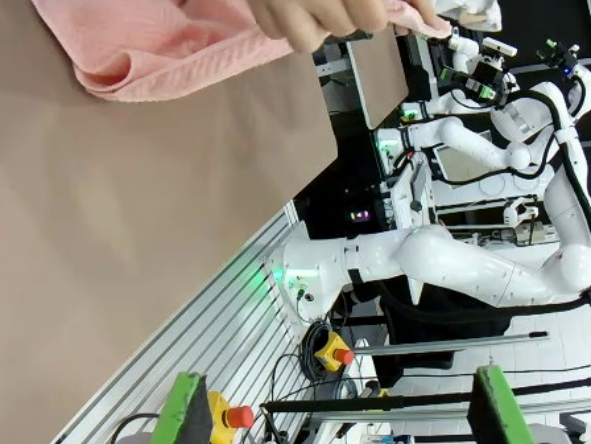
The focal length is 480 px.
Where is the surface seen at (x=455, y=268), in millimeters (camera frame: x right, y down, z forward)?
(327, 95, 939)

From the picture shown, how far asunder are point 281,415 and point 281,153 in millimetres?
584

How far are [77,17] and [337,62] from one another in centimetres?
160.5

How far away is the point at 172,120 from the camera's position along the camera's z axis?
623mm

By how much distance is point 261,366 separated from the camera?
100.1 centimetres

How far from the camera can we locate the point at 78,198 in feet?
1.517

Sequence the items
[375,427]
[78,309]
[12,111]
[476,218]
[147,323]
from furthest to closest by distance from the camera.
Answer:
[476,218]
[375,427]
[147,323]
[78,309]
[12,111]

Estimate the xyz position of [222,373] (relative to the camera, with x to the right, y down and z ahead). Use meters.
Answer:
(-0.142, 0.283, 0.870)

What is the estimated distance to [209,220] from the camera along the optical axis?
671mm

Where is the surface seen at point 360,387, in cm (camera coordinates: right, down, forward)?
(18.3, 47.6, 131.2)

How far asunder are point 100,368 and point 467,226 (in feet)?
15.644

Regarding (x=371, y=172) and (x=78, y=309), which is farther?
(x=371, y=172)

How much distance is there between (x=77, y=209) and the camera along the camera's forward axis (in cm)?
46.0

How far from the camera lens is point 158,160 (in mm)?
591

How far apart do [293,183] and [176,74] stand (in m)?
0.459

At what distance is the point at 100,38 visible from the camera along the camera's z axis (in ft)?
1.670

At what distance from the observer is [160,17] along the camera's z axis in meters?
0.555

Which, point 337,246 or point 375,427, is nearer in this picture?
point 337,246

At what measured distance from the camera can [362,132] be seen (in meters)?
2.142

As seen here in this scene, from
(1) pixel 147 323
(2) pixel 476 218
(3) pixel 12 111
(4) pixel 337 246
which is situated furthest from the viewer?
(2) pixel 476 218

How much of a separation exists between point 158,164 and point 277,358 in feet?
2.051

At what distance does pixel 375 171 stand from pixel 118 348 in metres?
1.767

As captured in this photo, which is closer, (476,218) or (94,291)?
(94,291)
